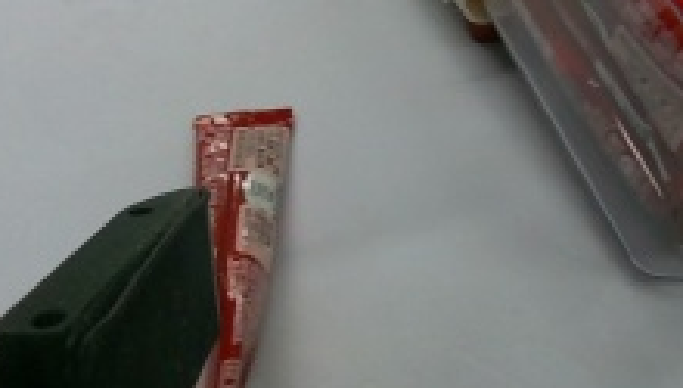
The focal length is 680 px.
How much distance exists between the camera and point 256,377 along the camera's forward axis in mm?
144

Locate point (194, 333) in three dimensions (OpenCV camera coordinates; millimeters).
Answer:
(-19, 18, 92)

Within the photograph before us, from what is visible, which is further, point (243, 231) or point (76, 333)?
point (243, 231)

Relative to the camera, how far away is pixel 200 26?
23.2cm

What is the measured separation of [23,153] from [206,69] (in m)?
0.057

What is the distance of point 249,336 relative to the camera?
0.455 feet

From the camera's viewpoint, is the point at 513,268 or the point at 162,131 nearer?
the point at 513,268

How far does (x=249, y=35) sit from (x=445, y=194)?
9.4cm

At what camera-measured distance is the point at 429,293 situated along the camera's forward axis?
154 millimetres

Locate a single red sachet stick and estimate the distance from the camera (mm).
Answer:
[246, 209], 155 mm

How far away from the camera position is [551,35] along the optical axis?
158mm

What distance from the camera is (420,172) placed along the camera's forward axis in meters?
0.180

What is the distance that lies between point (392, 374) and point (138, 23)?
6.14 inches

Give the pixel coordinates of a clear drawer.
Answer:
[631, 113]

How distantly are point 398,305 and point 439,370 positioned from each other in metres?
0.018

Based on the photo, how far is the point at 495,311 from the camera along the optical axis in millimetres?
149

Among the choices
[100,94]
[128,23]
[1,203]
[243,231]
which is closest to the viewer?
[243,231]

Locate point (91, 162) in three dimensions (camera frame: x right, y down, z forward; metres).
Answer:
(-0.067, -0.009, 0.190)

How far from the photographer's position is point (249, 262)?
0.477ft
